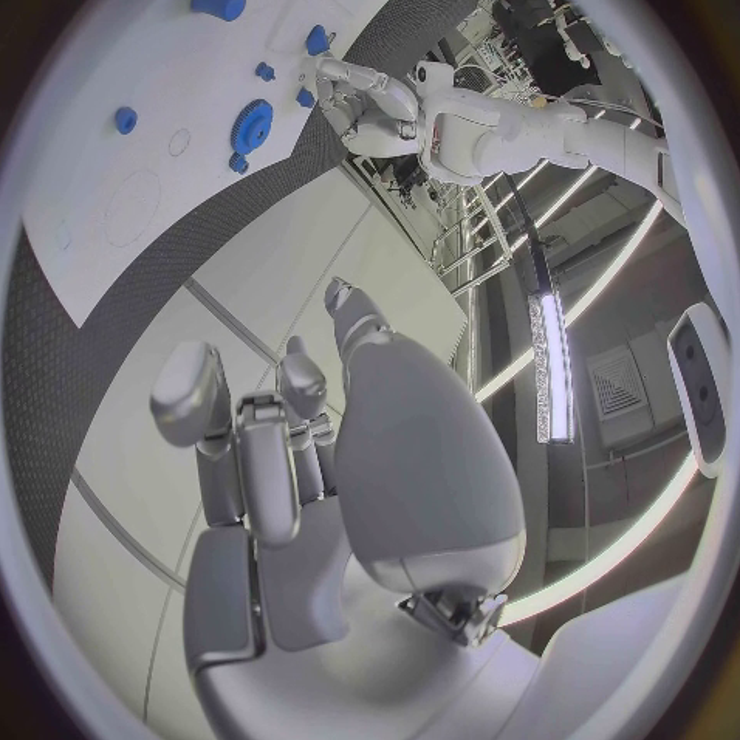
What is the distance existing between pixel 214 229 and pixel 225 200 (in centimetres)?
5.0

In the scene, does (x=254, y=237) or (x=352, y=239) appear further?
(x=352, y=239)

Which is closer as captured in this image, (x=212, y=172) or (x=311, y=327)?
(x=212, y=172)

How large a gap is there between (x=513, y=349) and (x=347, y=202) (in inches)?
92.39

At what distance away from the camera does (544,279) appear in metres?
0.529

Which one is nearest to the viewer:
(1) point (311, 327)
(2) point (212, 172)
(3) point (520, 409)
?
(2) point (212, 172)

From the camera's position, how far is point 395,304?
51.06 inches

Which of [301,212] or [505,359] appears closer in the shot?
[301,212]

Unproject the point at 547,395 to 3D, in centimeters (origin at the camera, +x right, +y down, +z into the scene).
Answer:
(50.7, 5.8, 47.7)

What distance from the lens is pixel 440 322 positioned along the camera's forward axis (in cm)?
144.1

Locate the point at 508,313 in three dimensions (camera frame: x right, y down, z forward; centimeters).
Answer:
(191.0, -62.0, 250.2)

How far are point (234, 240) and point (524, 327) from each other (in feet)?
9.685

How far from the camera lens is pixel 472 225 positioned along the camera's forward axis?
2793 millimetres

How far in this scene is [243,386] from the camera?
879mm

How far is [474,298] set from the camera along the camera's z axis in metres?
2.612

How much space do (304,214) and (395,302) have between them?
2.255 ft

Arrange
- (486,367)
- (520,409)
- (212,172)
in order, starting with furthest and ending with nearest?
(486,367) → (520,409) → (212,172)

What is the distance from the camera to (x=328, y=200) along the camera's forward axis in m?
1.041

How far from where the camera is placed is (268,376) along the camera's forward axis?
95.1cm

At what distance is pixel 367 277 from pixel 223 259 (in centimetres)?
79.1

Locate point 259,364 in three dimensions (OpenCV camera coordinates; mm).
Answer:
(-527, -20, 919)

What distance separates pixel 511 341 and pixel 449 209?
75.44 inches

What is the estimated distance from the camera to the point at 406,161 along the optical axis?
140.8 cm
